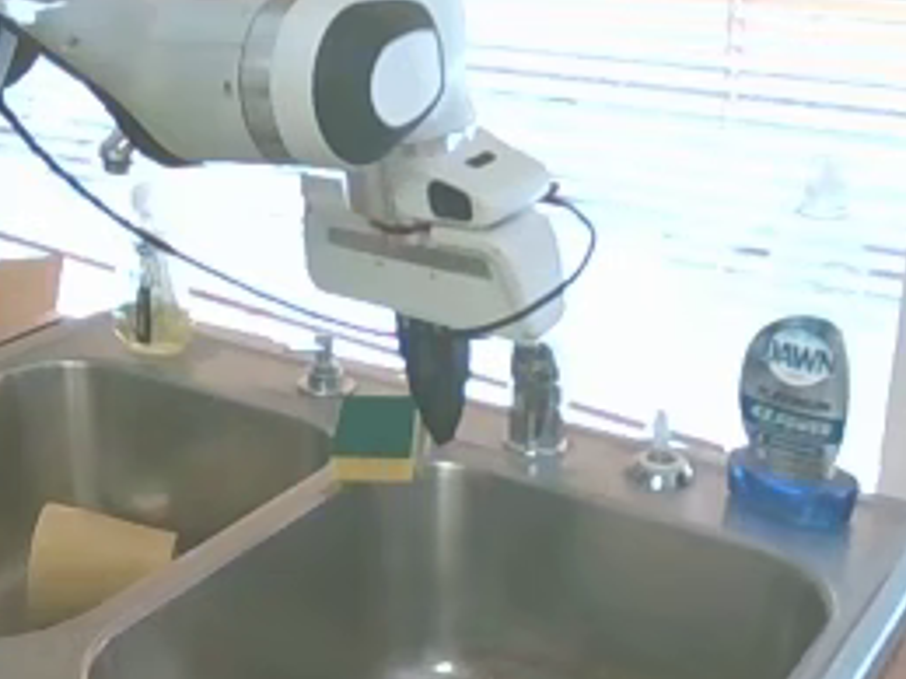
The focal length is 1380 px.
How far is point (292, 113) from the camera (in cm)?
70.3
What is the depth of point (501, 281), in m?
0.800
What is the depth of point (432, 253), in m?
0.844
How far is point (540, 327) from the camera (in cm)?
81.5
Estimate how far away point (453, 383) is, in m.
0.905
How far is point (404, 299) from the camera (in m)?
0.877
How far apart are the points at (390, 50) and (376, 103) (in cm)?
2.8
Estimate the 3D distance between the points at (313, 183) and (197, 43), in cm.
19.7
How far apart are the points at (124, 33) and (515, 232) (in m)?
0.245
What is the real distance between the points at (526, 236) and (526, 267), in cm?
1.9
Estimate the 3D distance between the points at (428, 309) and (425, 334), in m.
0.028
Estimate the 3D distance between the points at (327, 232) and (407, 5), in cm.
20.5
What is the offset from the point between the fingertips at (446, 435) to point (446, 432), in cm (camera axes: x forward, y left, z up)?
-1.4, 0.1, 0.2
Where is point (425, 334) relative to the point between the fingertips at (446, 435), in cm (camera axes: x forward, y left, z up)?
-4.9, 1.6, 6.6
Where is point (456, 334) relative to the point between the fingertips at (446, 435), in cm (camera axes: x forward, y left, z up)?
-5.9, -0.4, 6.5
